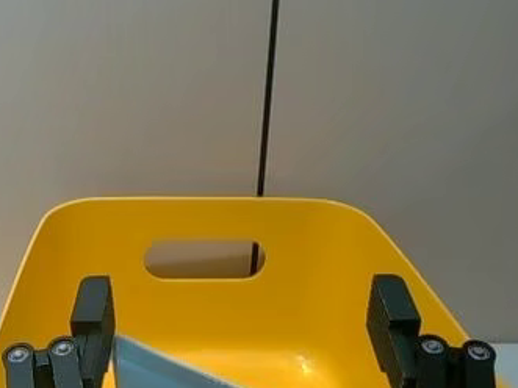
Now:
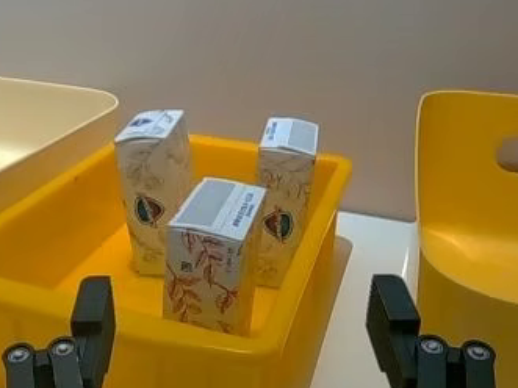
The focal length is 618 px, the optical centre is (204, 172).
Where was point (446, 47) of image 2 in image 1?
[74, 147]
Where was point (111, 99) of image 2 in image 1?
out of view
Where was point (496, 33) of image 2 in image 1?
[126, 128]
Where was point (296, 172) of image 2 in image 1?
out of view
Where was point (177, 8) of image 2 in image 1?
out of view
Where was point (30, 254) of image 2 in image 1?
out of view
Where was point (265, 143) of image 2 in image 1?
out of view
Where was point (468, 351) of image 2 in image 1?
on the gripper
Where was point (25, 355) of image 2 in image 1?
on the gripper
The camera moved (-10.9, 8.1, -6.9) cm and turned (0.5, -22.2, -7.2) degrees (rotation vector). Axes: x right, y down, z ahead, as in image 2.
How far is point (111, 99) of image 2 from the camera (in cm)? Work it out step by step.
Match in image 1: out of view, so can't triangulate
Depth by eye ~ 55.8 cm
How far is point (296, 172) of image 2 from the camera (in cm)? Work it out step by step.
Match in image 1: out of view, so can't triangulate
Depth by eye ~ 37.1 cm
